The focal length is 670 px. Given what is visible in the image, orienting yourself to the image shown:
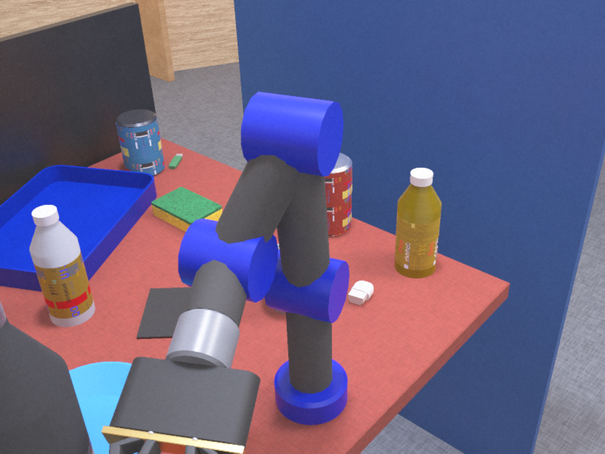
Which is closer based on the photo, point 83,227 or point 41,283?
point 41,283

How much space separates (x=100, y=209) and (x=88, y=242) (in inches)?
3.91

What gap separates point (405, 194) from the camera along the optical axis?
929 millimetres

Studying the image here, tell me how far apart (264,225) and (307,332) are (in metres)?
0.166

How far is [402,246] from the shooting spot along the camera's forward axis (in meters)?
0.957

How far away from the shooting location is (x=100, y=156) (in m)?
1.327

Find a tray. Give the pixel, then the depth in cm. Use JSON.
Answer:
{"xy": [78, 209], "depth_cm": 116.0}

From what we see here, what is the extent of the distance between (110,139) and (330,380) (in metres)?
0.785

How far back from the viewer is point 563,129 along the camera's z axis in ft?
3.546

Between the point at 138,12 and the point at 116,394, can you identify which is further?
the point at 138,12

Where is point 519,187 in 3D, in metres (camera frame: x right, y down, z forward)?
(0.380, -0.070, 1.182)

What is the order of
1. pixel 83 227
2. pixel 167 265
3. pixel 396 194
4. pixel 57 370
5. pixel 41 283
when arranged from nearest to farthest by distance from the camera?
pixel 57 370 → pixel 41 283 → pixel 167 265 → pixel 83 227 → pixel 396 194

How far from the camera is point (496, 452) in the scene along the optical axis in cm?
152.1

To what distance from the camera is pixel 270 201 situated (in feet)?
1.893

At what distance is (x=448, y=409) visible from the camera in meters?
1.567

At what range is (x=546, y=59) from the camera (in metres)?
1.050

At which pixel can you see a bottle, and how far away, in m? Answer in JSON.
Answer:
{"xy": [60, 269], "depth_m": 0.861}

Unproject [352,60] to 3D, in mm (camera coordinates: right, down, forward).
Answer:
(96, -323, 1308)

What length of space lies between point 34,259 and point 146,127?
413 mm

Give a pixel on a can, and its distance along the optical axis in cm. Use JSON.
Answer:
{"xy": [141, 141], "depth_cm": 121.0}
